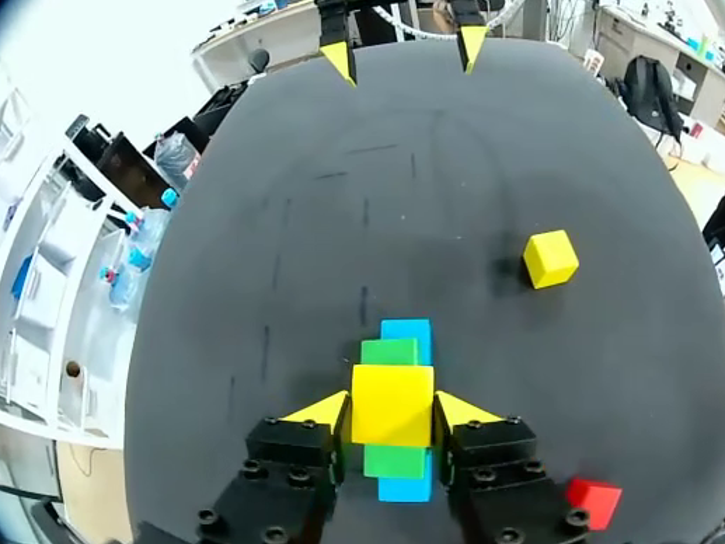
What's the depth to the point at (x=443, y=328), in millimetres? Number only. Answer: 202
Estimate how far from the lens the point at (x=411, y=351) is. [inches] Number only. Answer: 5.6
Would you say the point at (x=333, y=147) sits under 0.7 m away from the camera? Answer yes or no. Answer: yes
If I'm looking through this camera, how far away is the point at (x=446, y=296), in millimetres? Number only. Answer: 213
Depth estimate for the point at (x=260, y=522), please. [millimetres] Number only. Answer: 46
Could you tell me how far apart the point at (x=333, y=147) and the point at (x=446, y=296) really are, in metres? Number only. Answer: 0.224
